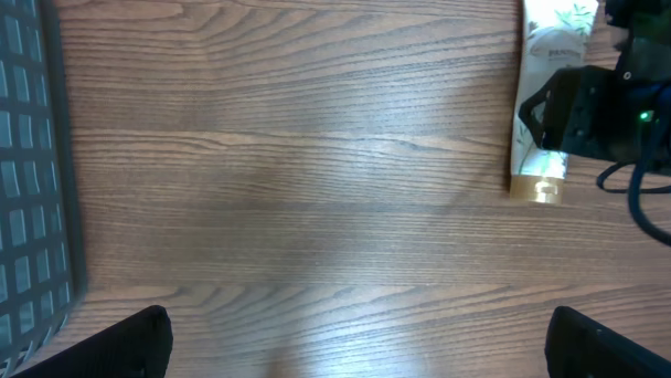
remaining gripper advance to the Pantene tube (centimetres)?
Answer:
33.9 centimeters.
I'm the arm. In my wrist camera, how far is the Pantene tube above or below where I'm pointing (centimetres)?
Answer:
Up 7.9 centimeters.
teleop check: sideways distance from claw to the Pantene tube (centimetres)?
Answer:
Right 21.2 centimeters.
